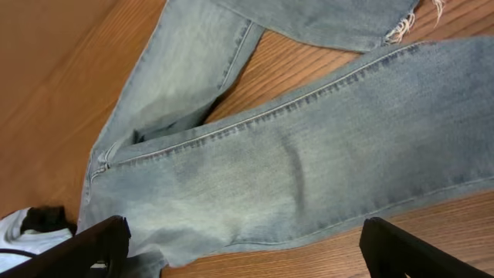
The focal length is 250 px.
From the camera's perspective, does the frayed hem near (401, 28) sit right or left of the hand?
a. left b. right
b.

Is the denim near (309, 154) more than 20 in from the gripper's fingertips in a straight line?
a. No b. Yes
a.

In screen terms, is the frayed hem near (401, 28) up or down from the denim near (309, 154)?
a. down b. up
b.

